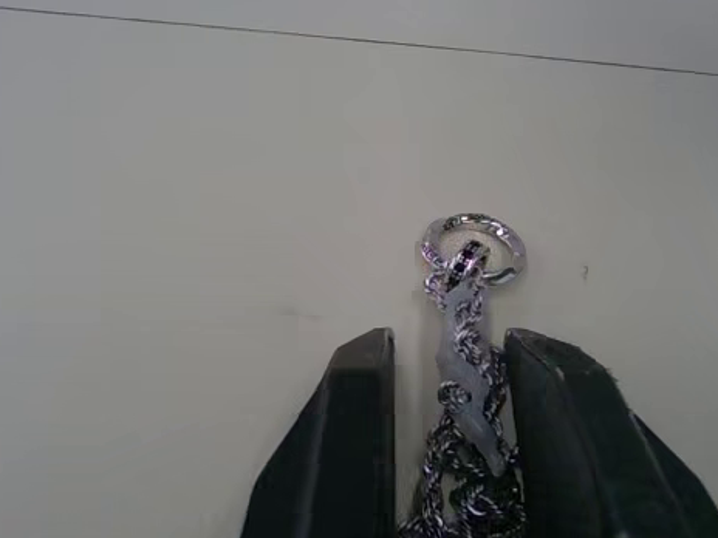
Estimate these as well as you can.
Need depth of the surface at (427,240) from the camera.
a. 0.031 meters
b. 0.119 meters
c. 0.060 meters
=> b
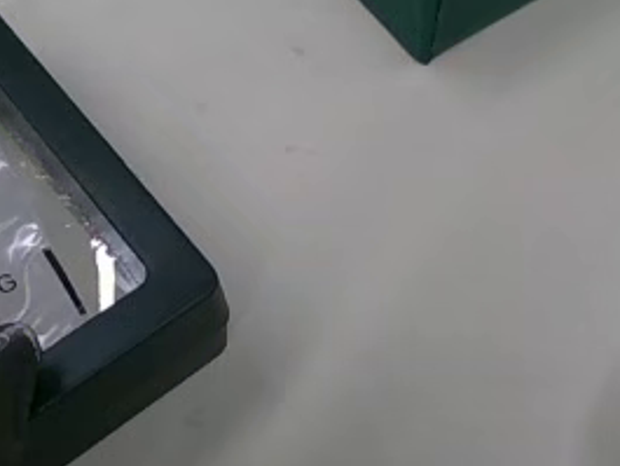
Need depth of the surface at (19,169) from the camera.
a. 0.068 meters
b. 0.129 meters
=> b
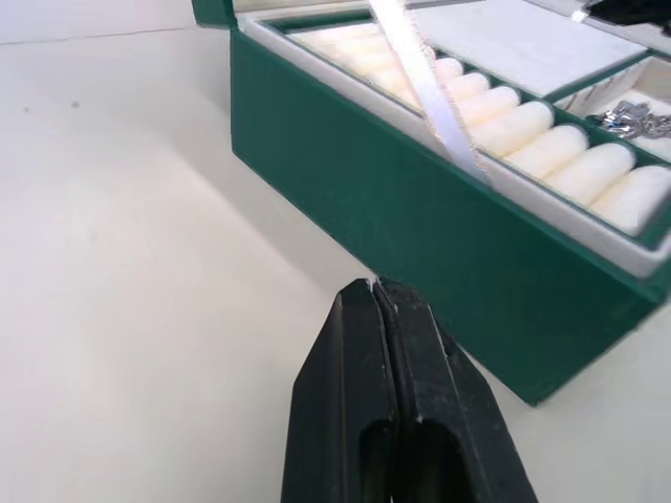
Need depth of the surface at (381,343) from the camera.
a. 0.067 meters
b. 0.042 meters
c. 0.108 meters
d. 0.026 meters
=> a
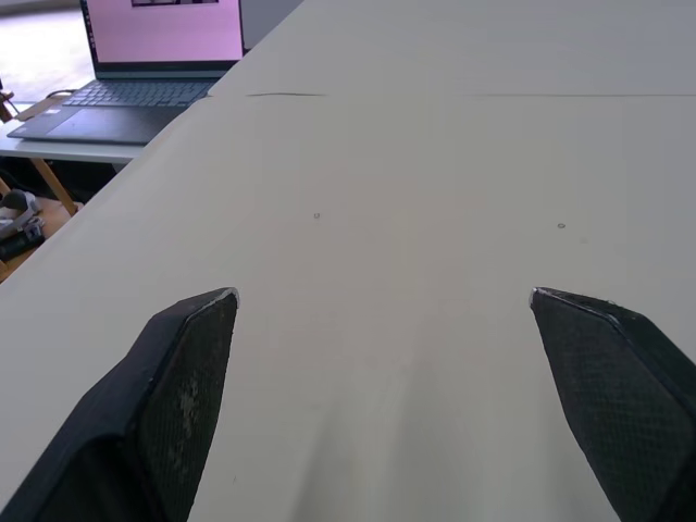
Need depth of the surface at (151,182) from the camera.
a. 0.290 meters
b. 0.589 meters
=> a
